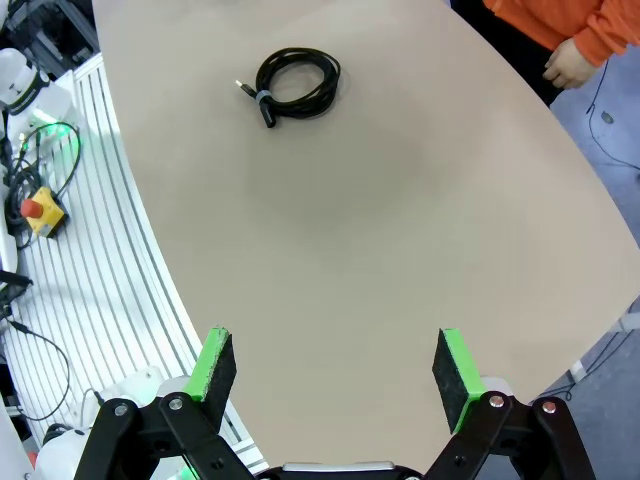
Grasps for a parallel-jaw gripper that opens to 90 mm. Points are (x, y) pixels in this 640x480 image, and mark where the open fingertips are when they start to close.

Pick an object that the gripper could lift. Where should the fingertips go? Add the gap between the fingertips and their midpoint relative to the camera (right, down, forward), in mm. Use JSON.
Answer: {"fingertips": [[249, 114], [284, 96]], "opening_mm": 55, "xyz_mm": [-78, -201, 485]}

